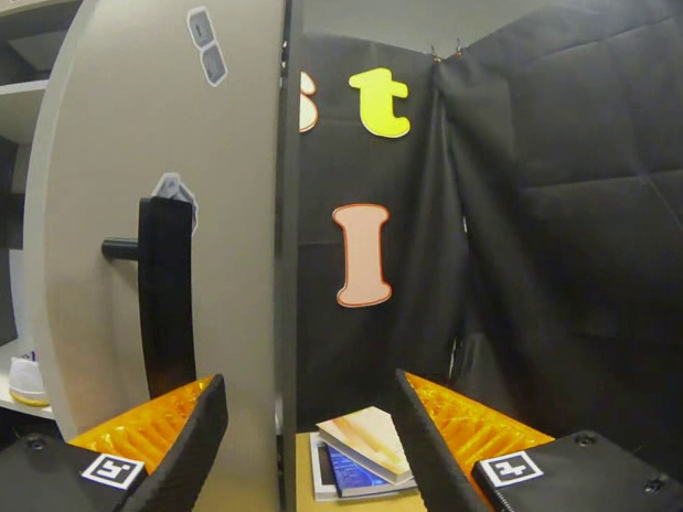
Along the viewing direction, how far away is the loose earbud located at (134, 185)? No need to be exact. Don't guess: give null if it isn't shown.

null

Where in the image can you see any stacked books? Don't guess: give null if it isn't shown.

(361, 454)

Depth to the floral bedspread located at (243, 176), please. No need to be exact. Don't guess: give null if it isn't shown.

null

